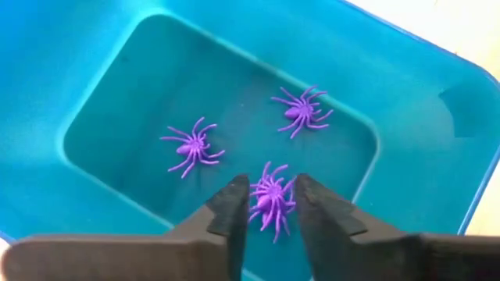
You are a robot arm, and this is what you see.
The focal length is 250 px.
**Question:** Left of the end effector or right of it, where's the teal bin seen at x=93, y=47? Answer in a sentence.
**Answer:** The answer is left.

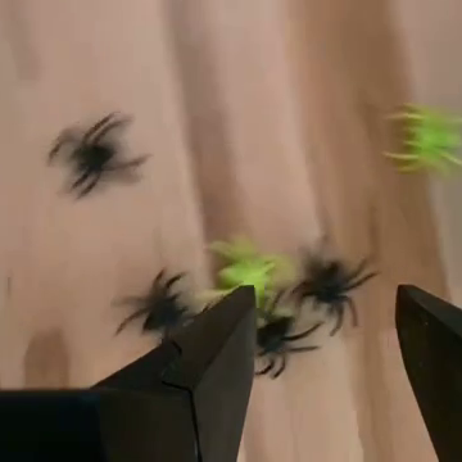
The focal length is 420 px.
**Question:** Left of the end effector or right of it, where's the lone green spider seen at x=427, y=136? Answer in a sentence.
**Answer:** The answer is right.

